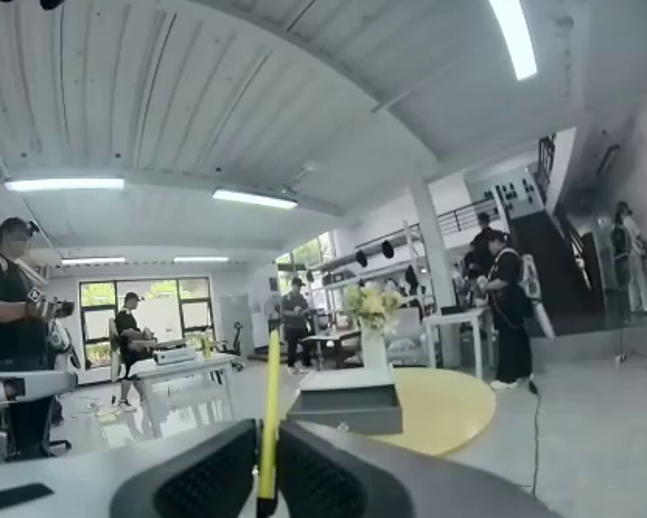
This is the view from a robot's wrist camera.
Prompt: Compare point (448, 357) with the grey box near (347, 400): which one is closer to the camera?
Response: The nearer one is the grey box near (347, 400).

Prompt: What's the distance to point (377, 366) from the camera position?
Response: 0.69 meters.

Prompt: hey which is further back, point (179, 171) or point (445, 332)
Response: I think point (445, 332).

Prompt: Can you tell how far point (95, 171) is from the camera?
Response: It's 1.92 meters away.

